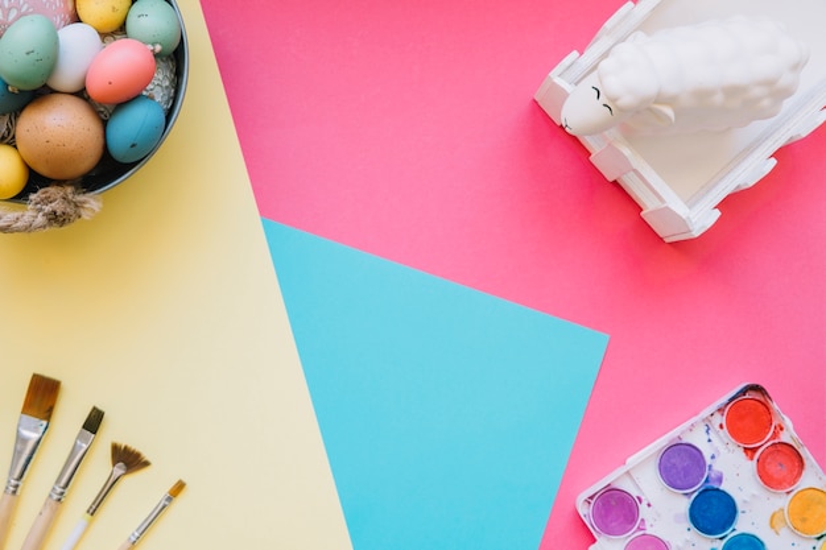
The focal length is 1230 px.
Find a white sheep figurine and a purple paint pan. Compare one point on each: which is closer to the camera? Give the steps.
White sheep figurine: pixel (690, 79), depth ≈ 65.0 cm
Purple paint pan: pixel (682, 467), depth ≈ 74.4 cm
Depths: 65.0 < 74.4
Answer: white sheep figurine
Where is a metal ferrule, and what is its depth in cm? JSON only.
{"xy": [71, 464], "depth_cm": 71.8}
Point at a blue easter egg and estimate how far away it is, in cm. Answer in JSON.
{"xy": [135, 129], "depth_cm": 65.1}
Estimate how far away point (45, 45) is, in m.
0.622
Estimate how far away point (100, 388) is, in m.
0.731
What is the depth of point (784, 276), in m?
0.773
